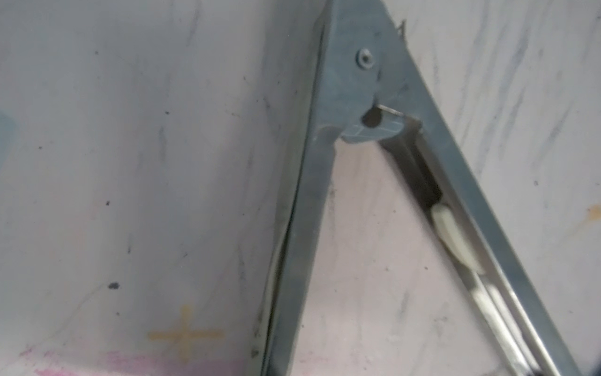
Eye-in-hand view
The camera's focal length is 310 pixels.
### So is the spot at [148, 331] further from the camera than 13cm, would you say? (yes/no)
No.

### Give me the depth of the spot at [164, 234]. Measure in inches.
Close to 3.5in.

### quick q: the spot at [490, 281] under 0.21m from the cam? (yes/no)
Yes.

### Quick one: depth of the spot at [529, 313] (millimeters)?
About 101mm.

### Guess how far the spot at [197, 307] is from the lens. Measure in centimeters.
It's about 9.2cm away.

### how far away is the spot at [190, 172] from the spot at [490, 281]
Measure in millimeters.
About 95mm.

